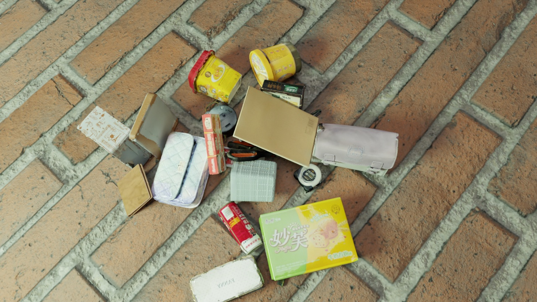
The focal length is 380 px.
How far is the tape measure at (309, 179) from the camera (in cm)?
101.7
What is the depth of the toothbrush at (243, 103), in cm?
108.2
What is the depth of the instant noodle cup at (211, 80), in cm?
109.2
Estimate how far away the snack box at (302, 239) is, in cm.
93.6
